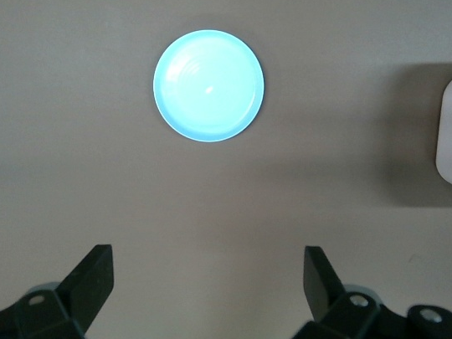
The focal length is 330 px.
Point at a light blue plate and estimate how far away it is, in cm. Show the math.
Location: (208, 79)
Edges: (208, 30), (208, 141)
Size in pixels = 141 - 30 = 111 px
Actual size ≈ 18.6 cm
Depth = focal length · actual size / size in pixels = 330 · 18.6 / 111 = 55.3 cm
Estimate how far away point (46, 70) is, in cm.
55.7
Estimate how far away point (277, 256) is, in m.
0.61
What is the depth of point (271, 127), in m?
0.57
